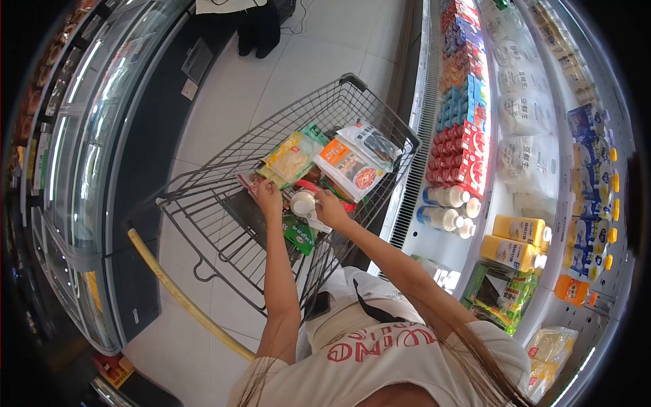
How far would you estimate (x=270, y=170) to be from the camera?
28.61 inches

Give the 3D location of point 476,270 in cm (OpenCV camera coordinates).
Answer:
(51.6, 22.3, 54.7)

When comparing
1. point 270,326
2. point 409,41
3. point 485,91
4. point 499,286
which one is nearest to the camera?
point 270,326

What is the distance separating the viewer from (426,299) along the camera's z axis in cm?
32.0

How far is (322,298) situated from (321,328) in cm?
9.7

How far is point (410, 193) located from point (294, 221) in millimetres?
532

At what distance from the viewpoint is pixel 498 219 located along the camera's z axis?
0.54m

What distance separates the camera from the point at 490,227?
56.6 cm

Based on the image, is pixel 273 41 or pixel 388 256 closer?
pixel 388 256

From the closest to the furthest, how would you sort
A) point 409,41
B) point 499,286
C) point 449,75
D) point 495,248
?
point 499,286 < point 495,248 < point 449,75 < point 409,41

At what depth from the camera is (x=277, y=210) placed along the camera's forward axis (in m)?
0.51

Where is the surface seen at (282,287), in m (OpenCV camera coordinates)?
(-0.090, 0.174, 0.413)

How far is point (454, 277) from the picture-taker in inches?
26.52

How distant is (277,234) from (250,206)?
0.25m

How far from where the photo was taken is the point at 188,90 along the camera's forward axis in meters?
1.06

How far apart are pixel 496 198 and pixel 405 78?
0.98 meters

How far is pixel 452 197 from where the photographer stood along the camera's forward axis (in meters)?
0.65

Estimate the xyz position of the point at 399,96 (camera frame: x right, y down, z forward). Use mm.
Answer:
(481, -696, 1147)

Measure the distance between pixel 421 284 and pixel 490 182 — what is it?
523 millimetres

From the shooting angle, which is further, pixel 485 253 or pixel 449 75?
pixel 449 75

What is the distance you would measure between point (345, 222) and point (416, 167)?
0.59 metres

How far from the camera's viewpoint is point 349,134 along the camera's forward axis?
2.463 feet

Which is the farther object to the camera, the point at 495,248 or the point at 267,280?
the point at 495,248
